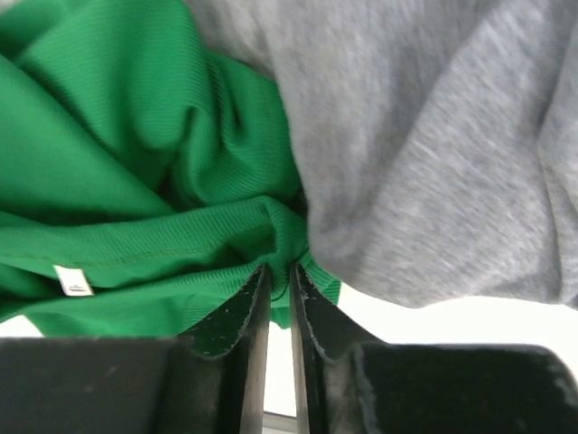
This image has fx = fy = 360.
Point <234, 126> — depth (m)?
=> Around 0.136 m.
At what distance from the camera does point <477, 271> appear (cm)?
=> Close to 12.4 cm.
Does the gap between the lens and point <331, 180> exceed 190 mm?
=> nope
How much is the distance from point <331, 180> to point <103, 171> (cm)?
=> ~8.9 cm
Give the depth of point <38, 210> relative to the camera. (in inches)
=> Roughly 5.9 in.
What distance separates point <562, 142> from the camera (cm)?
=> It's about 8.2 cm away.
